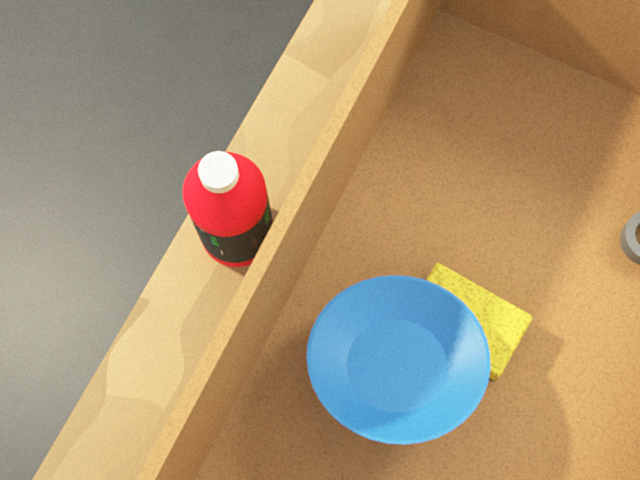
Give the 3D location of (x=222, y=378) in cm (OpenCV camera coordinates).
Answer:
(-7.6, 10.8, 79.0)

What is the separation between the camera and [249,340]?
32.62 inches

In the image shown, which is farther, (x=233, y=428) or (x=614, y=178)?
(x=614, y=178)

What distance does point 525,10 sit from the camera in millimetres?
937

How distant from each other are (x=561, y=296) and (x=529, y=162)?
0.132 metres

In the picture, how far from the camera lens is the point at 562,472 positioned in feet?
2.873

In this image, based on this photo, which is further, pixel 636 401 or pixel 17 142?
pixel 17 142

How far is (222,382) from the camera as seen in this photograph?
31.40 inches

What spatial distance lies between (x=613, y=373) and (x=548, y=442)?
8.6cm

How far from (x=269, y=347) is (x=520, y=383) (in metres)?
0.226

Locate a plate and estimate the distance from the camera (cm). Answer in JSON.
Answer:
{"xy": [398, 359], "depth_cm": 86.3}

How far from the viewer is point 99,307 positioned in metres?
1.731

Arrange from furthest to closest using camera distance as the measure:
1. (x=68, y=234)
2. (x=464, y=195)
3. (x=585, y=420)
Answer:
(x=68, y=234) > (x=464, y=195) > (x=585, y=420)

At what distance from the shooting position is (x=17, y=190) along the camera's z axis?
179.5cm

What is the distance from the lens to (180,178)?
1.796 m

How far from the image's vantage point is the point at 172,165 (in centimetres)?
180.4

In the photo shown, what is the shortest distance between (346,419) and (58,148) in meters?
1.155

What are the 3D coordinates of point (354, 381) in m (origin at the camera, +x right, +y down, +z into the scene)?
(0.029, 0.119, 0.853)
